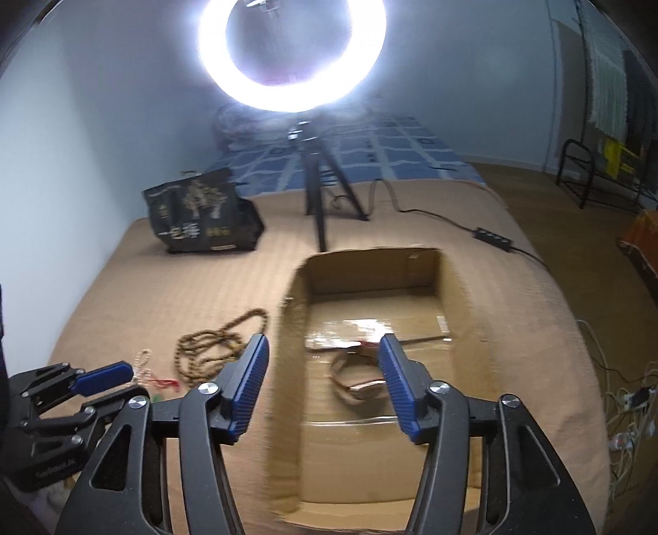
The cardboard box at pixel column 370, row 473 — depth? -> 16.3 centimetres
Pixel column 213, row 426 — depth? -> 6.2 centimetres
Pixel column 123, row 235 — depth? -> 57.3 centimetres
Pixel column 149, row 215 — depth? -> 42.2 centimetres
